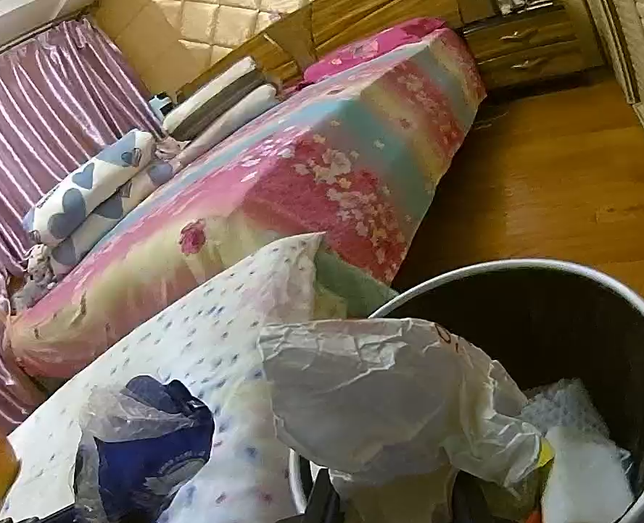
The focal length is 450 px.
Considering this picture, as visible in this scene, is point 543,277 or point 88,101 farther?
point 88,101

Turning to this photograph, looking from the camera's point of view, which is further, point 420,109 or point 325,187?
point 420,109

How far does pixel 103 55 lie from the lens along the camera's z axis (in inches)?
112.88

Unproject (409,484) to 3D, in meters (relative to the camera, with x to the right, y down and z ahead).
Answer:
(0.021, 0.054, 0.097)

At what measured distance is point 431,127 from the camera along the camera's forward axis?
128.3 centimetres

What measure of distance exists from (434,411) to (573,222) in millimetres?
1088

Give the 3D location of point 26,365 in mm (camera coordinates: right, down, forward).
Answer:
(-1392, 373, 1714)

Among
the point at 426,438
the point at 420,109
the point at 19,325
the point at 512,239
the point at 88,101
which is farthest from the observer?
the point at 88,101

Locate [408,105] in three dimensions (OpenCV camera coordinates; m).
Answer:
(0.233, -0.468, 1.246)

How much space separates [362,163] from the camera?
0.967 m

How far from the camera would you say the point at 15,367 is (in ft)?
6.472

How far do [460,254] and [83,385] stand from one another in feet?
3.012

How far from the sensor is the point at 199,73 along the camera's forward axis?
2.956 meters

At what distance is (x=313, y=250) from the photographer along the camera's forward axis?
45.4 centimetres

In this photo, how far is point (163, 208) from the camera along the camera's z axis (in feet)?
3.609

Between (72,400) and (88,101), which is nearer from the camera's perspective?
(72,400)

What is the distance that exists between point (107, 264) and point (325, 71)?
1.454 metres

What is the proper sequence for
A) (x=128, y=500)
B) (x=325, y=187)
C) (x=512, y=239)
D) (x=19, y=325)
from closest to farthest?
(x=128, y=500)
(x=325, y=187)
(x=512, y=239)
(x=19, y=325)

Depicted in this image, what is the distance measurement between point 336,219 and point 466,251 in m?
0.436

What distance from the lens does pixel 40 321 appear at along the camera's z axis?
140.6 centimetres

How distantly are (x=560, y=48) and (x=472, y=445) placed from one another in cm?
219.3

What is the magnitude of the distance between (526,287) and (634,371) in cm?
8.0

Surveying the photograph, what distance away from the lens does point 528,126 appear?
1.568m
